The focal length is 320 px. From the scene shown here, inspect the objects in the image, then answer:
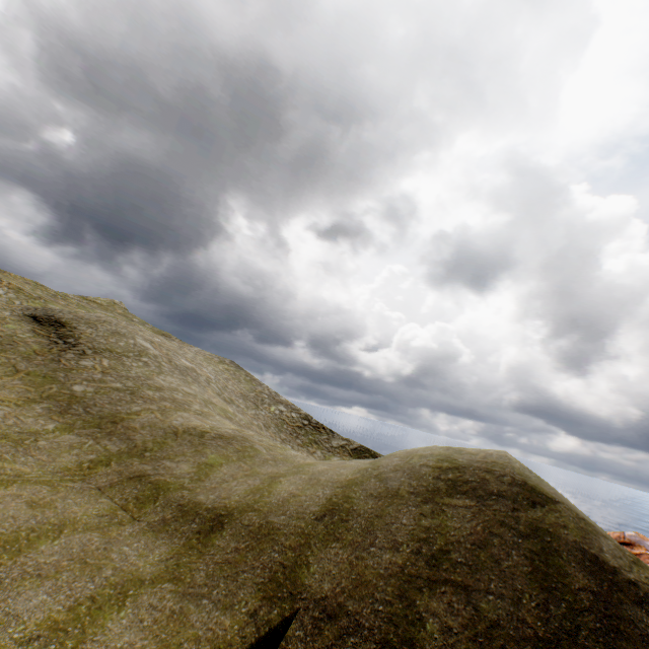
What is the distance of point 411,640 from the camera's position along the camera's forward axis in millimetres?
7117

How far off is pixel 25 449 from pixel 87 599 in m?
7.69

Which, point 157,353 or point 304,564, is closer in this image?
point 304,564

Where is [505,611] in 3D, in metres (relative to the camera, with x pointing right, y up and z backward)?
(4.26, -6.76, -7.63)

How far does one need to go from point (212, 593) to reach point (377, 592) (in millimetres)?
4053

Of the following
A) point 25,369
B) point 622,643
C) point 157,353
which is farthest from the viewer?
point 157,353

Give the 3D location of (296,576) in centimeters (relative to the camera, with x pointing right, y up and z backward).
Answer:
(-73, -658, -847)

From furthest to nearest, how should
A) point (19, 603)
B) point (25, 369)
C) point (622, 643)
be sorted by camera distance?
point (25, 369) → point (622, 643) → point (19, 603)

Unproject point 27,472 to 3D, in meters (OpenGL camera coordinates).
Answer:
(-10.08, -5.01, -11.02)

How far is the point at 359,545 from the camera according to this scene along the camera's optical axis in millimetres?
9391

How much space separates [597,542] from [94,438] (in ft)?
61.9

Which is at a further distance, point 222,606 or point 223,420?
point 223,420

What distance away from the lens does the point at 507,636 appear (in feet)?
23.6

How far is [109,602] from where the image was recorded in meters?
7.32

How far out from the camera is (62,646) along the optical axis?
6211mm

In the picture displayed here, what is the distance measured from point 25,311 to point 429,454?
32.6 metres

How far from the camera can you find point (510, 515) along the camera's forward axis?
10133 millimetres

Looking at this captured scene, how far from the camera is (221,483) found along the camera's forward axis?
12.8 m

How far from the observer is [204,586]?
802cm

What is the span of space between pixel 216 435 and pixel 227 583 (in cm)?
924

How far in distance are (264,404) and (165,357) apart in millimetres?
13646

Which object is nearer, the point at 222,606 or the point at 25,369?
the point at 222,606

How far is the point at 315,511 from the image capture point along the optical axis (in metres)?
10.7
